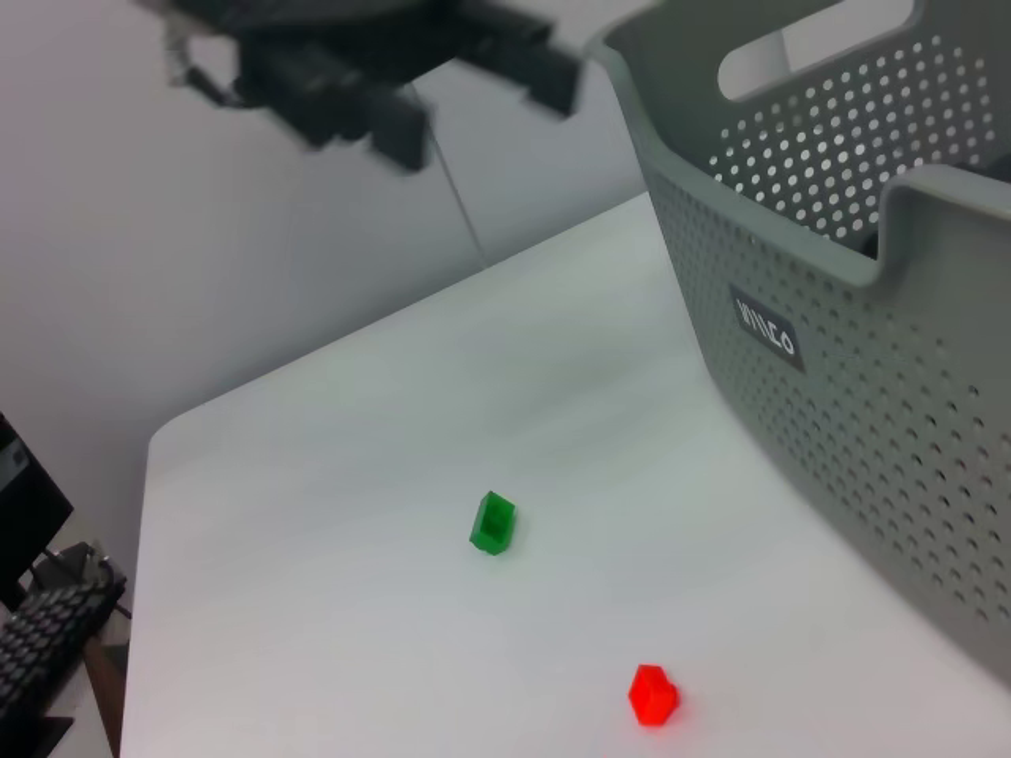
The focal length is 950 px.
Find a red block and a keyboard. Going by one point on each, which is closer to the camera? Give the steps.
Red block: at (654, 698), depth ≈ 35.9 cm
Keyboard: at (43, 638), depth ≈ 95.1 cm
Depths: 35.9 < 95.1
Answer: red block
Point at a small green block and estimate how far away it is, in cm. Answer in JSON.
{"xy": [496, 514], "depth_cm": 49.9}
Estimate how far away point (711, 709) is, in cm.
36.1
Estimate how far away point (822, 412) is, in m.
0.349
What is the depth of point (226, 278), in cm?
78.3
